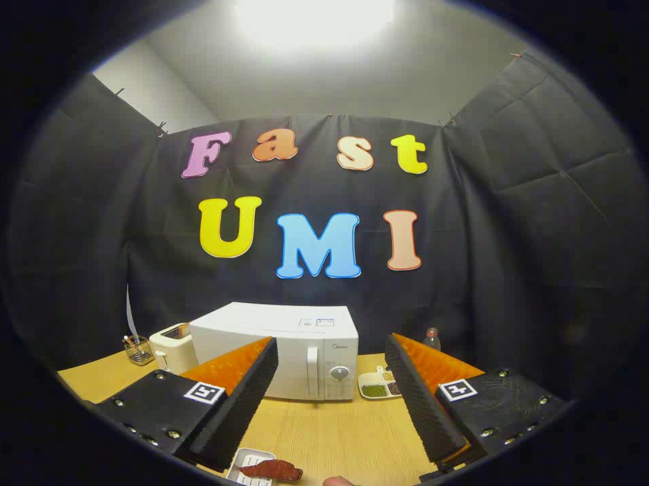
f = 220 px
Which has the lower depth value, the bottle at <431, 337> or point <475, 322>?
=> The bottle at <431, 337>, it seems.
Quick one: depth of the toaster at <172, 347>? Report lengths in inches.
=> Roughly 16.0 inches.
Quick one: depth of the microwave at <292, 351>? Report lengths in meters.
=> Around 0.395 meters.
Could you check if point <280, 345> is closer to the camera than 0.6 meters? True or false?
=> True
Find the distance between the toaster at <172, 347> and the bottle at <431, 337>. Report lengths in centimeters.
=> 65.2 centimeters
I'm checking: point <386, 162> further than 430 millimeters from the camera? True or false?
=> True
